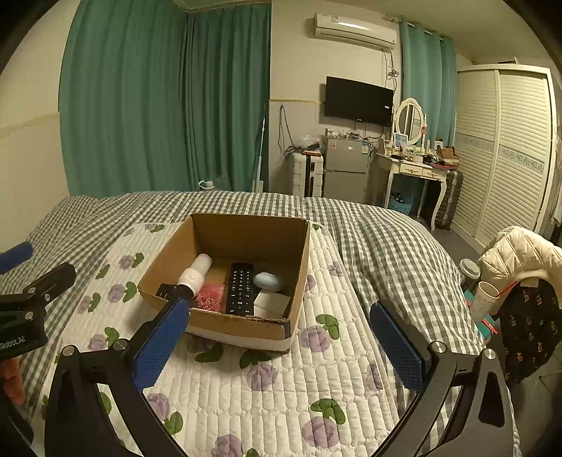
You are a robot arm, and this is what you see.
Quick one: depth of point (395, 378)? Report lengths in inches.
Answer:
8.3 in
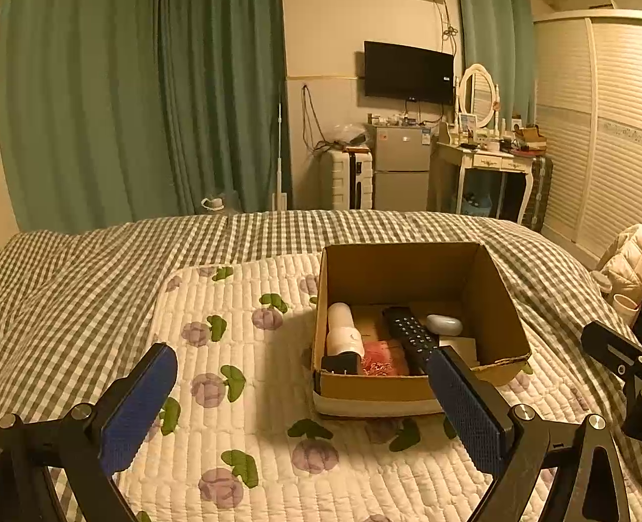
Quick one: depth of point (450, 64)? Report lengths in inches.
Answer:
74.2 in
